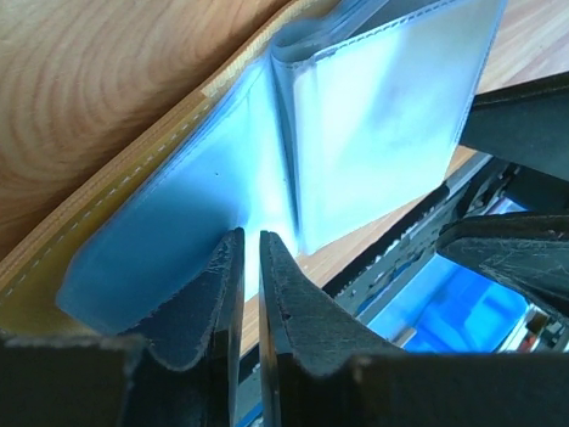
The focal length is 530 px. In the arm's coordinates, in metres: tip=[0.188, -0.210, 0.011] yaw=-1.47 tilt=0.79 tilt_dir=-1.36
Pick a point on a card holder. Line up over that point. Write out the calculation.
Card holder: pixel (322, 142)
Going straight down, the gripper lands at: (231, 224)
Error right in the image ≈ 0.017 m
Error up in the image ≈ 0.031 m
Image right, in the arm's axes = (cos(yaw), sin(yaw)) = (cos(-1.47), sin(-1.47)) = (0.101, -0.995)
Image up, in the arm's axes = (-sin(yaw), cos(yaw)) = (0.995, 0.101)
Move = error right · image right + error up · image up = 0.017 · (0.101, -0.995) + 0.031 · (0.995, 0.101) = (0.033, -0.014) m
Target = tip + move = (0.188, -0.210) + (0.033, -0.014) = (0.221, -0.224) m
Length of the move = √(0.033² + (-0.014)²) = 0.036 m
Lined up before moving (within 0.02 m)? 0.036 ≥ 0.02, so no
